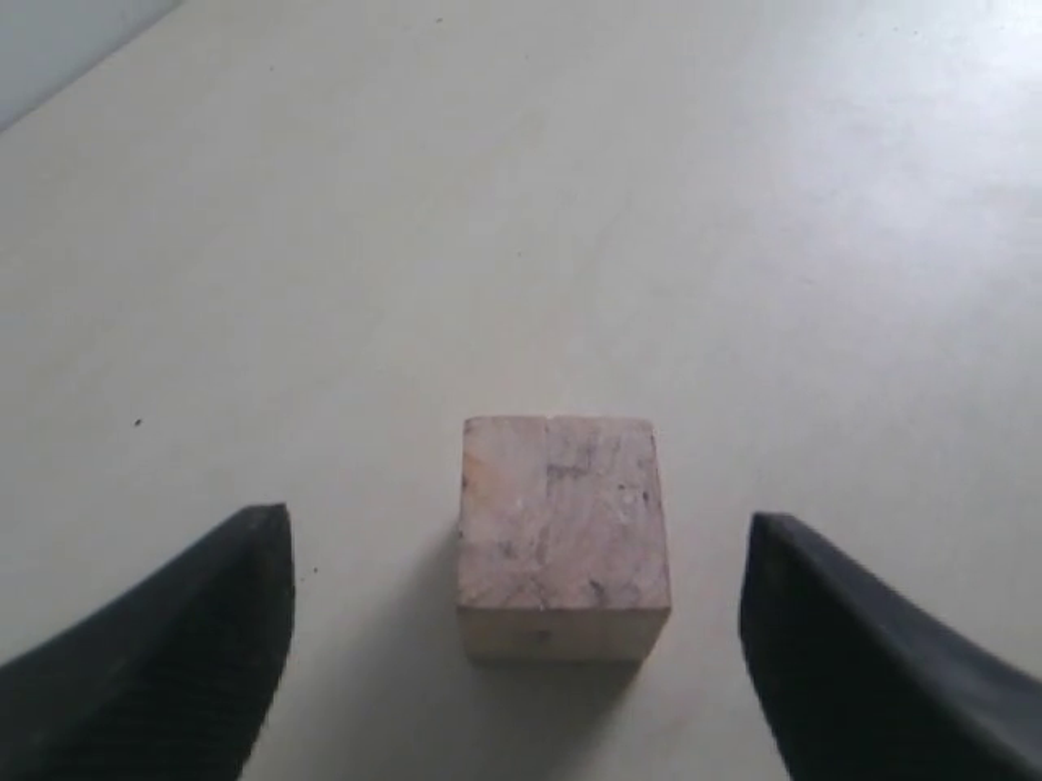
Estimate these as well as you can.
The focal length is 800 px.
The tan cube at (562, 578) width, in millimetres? 38
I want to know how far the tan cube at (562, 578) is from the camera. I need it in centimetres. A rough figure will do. 14
